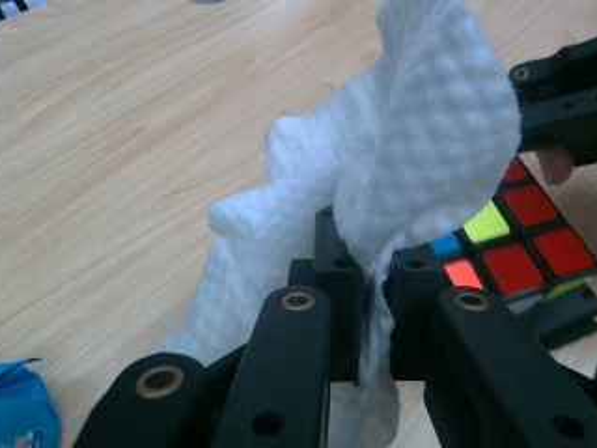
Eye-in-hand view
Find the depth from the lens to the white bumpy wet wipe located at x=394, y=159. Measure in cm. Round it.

Approx. 8 cm

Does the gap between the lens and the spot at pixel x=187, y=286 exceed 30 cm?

No

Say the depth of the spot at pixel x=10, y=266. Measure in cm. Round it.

Approx. 22 cm

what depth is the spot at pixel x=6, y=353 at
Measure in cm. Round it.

Approx. 19 cm

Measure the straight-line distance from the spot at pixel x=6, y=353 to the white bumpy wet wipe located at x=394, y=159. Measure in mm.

Approx. 204 mm

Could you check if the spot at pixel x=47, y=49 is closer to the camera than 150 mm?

No

